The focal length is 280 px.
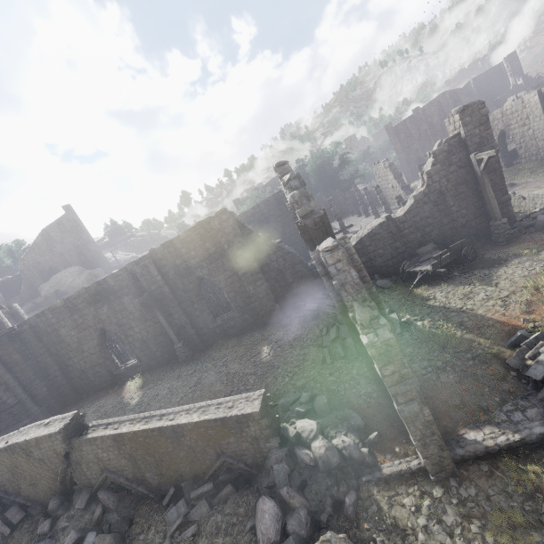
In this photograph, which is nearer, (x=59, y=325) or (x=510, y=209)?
(x=510, y=209)

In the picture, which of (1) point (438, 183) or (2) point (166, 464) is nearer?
(2) point (166, 464)

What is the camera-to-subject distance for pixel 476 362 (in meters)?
8.38

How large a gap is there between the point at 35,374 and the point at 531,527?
80.0 feet

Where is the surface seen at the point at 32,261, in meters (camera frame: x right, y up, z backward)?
(-37.59, 1.64, -45.21)

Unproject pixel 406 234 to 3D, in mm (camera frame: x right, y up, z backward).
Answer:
(7735, 2138, -16313)

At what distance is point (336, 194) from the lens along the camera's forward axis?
44.1 meters

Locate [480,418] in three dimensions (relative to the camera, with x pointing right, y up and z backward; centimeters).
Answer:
(530, -374, -713)

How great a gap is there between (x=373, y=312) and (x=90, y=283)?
4700 cm

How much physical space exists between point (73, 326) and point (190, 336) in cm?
772

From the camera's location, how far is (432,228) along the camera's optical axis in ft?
53.1

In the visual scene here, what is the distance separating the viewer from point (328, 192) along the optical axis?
44.1m

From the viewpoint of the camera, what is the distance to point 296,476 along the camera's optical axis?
7.54m

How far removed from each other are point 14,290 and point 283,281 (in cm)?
5287

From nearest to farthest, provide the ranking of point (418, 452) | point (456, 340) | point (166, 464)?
point (418, 452) → point (166, 464) → point (456, 340)

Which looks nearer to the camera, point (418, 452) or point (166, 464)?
point (418, 452)

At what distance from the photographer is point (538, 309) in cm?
904

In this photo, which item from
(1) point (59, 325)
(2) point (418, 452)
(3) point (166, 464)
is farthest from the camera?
(1) point (59, 325)

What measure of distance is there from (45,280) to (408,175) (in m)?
66.1

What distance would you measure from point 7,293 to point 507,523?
63.1 m

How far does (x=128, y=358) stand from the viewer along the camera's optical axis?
78.0ft

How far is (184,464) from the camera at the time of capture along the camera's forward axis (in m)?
8.56

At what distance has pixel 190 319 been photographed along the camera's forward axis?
18.1m
